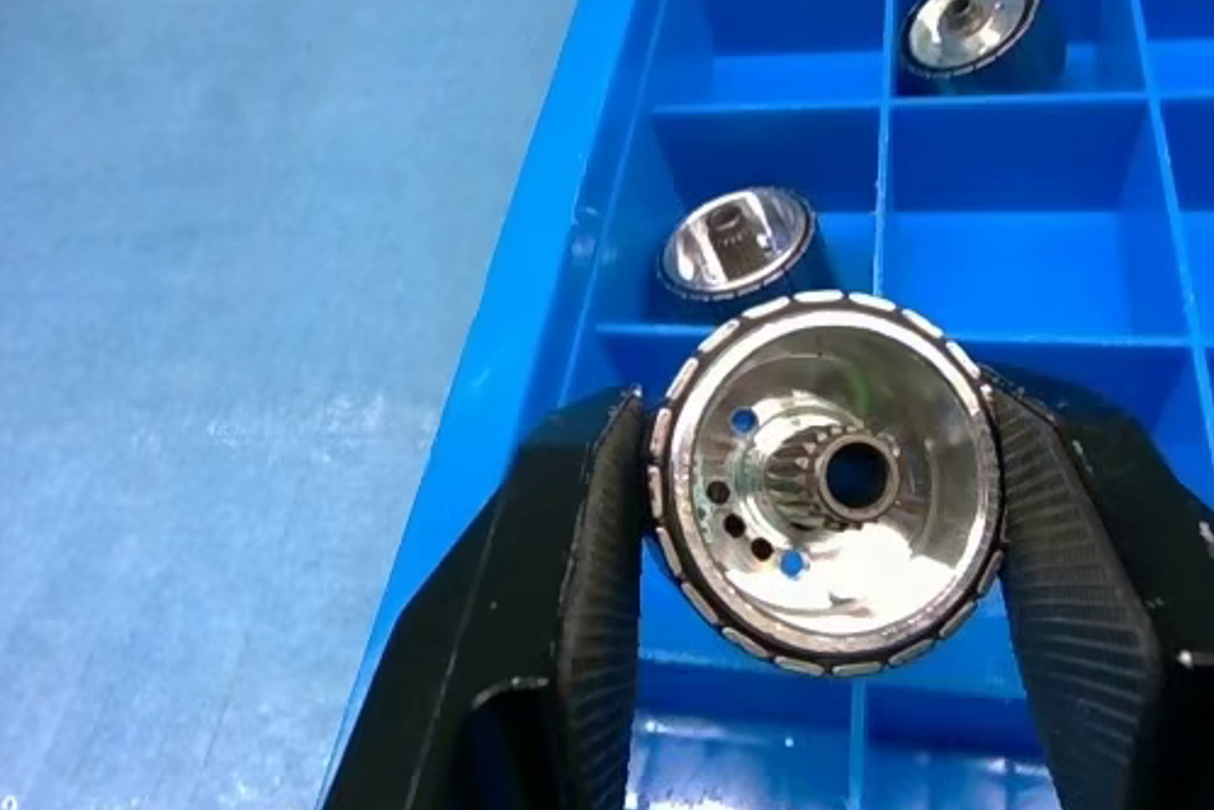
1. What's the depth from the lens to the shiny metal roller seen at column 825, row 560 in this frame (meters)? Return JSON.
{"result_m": 0.096}
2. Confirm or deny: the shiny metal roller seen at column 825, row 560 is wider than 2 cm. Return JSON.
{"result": true}
